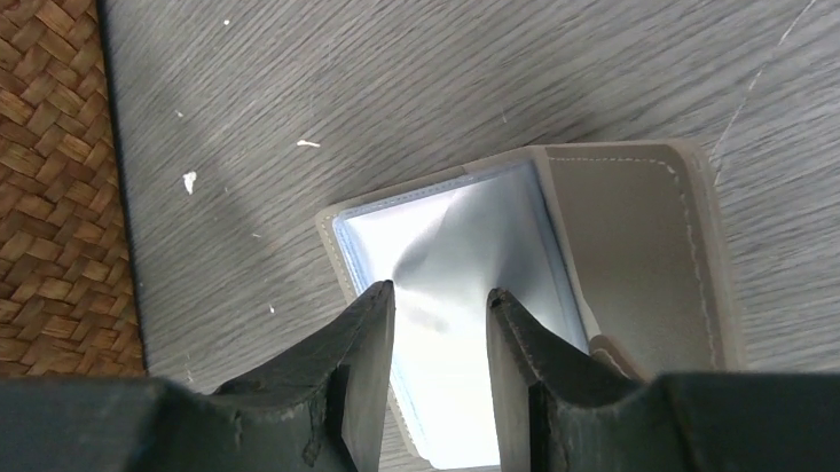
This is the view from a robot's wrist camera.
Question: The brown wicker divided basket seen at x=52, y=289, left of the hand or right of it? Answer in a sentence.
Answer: For alignment with the brown wicker divided basket, the direction of travel is left.

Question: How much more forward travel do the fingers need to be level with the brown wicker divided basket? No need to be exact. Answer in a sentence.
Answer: Along where the gripper points, the separation between its tips and the brown wicker divided basket is 0.03 meters.

